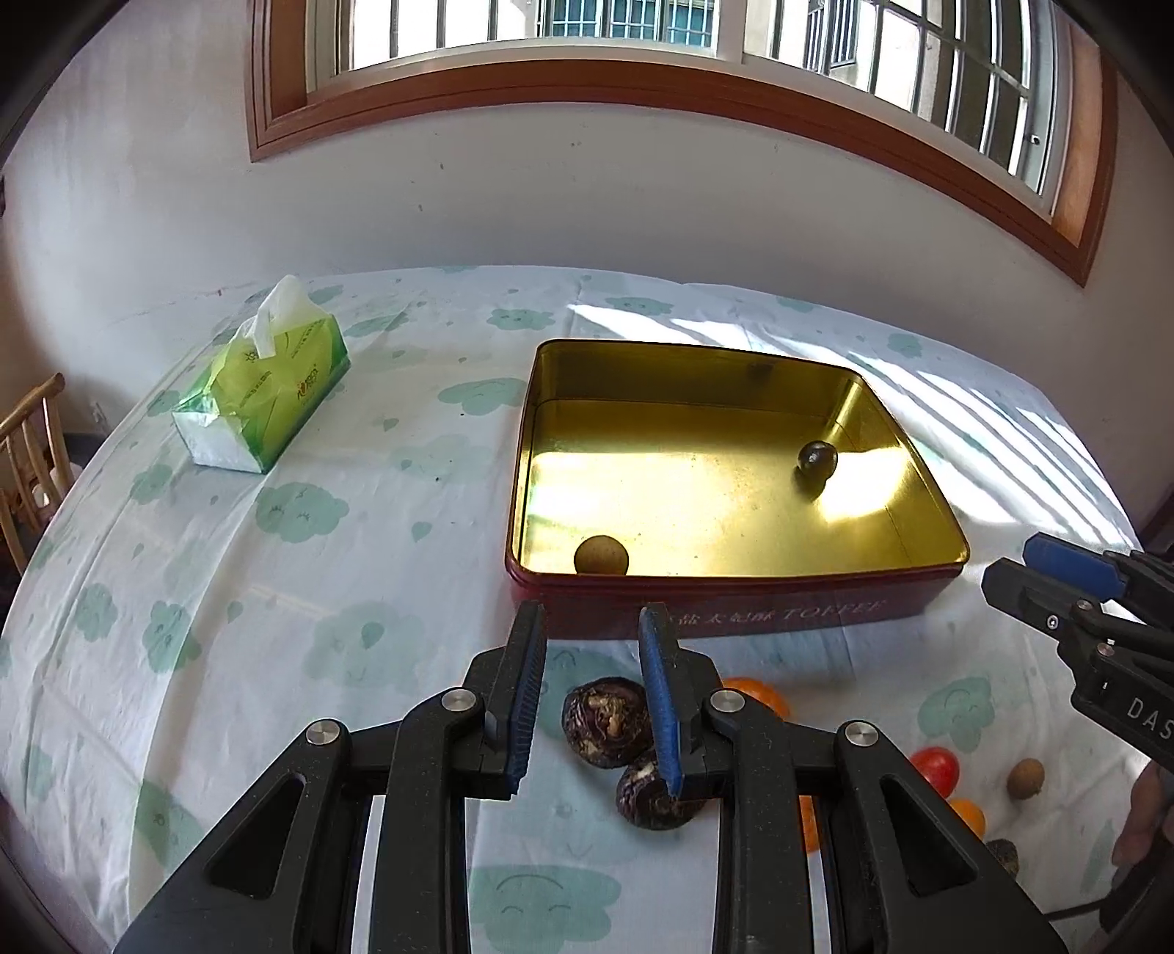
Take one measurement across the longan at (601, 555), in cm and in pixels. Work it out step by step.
Real size: about 2.5 cm
Edges: (574, 555), (628, 556)
Size in the image = sqrt((628 - 574)^2 + (556 - 555)^2) = 54 px
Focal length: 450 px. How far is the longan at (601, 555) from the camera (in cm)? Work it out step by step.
Depth = focal length * real size / size in the image = 450 * 2.5 / 54 = 20.8 cm
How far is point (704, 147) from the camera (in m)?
0.455
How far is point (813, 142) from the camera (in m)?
0.417
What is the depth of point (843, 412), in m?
0.307
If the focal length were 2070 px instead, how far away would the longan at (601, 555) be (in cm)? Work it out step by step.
Depth = focal length * real size / size in the image = 2070 * 2.5 / 54 = 95.8 cm
